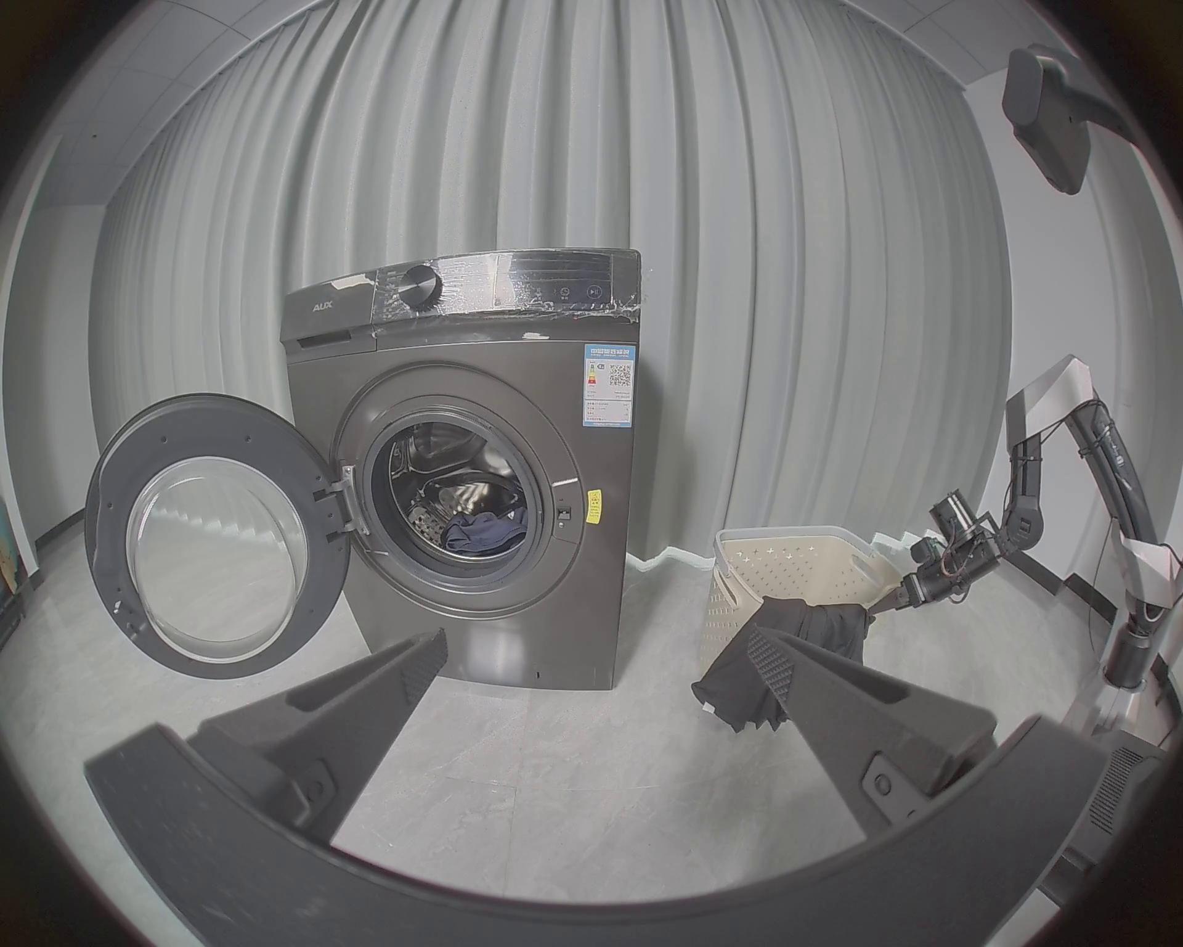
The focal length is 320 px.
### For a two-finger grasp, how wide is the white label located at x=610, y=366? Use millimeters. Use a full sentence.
The real width of the white label located at x=610, y=366 is roughly 67 millimeters.

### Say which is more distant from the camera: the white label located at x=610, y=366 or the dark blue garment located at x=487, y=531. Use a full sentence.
Of the two, the white label located at x=610, y=366 and the dark blue garment located at x=487, y=531, the farther is the dark blue garment.

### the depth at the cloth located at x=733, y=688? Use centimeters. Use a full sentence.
In this image, the depth of the cloth located at x=733, y=688 is roughly 46.8 centimeters.

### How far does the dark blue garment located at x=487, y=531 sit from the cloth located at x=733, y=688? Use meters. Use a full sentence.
The cloth located at x=733, y=688 and the dark blue garment located at x=487, y=531 sit about 0.584 meters from each other.

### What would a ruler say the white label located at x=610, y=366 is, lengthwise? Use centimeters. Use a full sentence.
Tip to tip, the white label located at x=610, y=366 measures about 10.8 centimeters.

